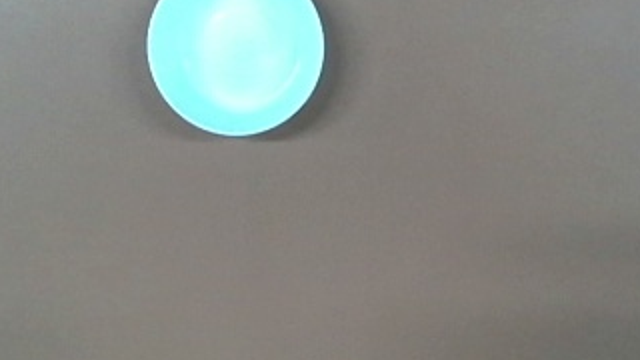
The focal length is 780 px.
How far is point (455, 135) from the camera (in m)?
0.57
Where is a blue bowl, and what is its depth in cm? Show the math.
Location: (235, 29)
Edges: (149, 46), (323, 46)
Size in pixels = 323 − 149 = 174 px
True size ≈ 12.0 cm
Depth = focal length × true size ÷ size in pixels = 780 × 12.0 ÷ 174 = 53.8 cm
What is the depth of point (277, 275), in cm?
59.2
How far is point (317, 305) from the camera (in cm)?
59.5
